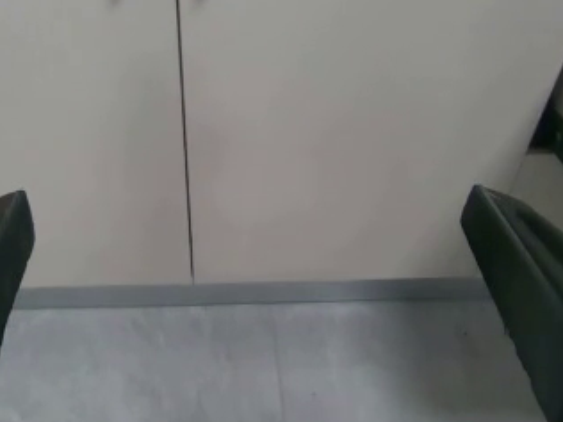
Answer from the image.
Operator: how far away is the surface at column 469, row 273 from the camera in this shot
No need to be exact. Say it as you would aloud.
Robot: Eight hundred eighty-six millimetres
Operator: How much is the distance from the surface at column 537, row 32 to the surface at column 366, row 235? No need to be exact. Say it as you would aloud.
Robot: Three hundred twenty-one millimetres
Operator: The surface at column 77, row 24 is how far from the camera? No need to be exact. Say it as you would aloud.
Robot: Five hundred sixty-three millimetres
